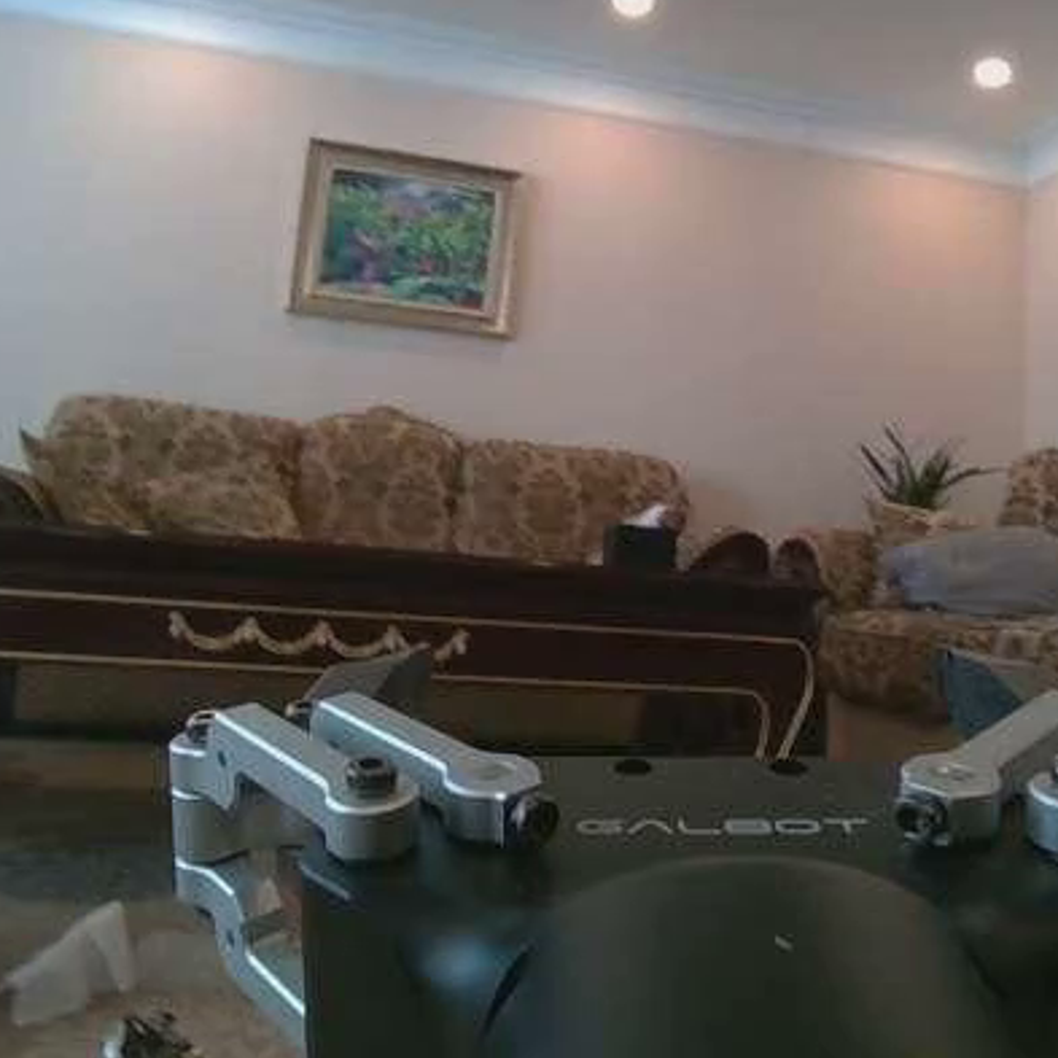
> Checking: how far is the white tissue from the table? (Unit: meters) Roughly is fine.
0.7
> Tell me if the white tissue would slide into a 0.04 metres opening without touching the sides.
No
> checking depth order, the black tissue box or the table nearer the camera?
table
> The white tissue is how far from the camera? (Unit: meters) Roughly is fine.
1.1
